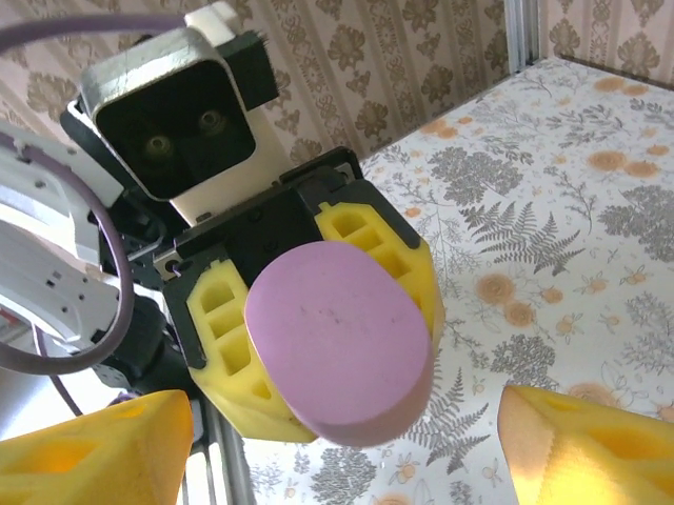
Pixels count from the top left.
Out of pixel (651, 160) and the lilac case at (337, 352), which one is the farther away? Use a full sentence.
Of the pair pixel (651, 160) and the lilac case at (337, 352), the one farther out is pixel (651, 160).
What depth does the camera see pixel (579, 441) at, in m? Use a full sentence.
The distance between the lens and pixel (579, 441) is 0.065 m.
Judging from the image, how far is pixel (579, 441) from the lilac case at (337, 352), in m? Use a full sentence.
The actual distance between pixel (579, 441) and the lilac case at (337, 352) is close to 0.055 m.
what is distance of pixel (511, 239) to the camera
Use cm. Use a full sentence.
From the viewpoint of this photo, pixel (511, 239) is 49.1 cm away.
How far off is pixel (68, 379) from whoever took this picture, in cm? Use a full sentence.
Looking through the camera, pixel (68, 379) is about 60.8 cm away.
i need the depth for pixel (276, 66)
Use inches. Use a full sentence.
From where the picture was taken, pixel (276, 66) is about 25.9 in away.
